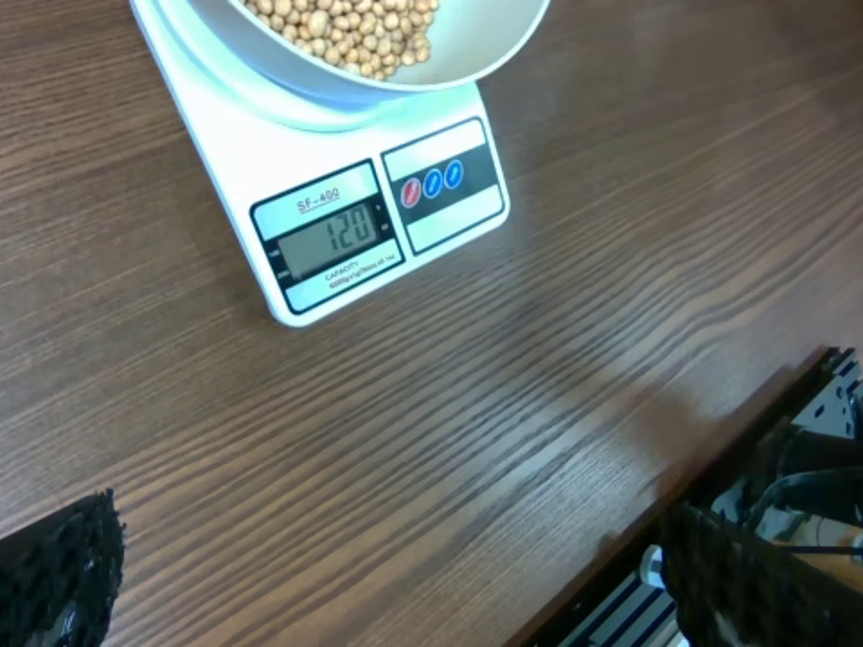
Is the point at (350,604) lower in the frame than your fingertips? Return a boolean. True
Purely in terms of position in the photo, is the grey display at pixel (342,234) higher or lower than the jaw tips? Higher
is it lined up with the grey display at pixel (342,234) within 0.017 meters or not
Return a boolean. False
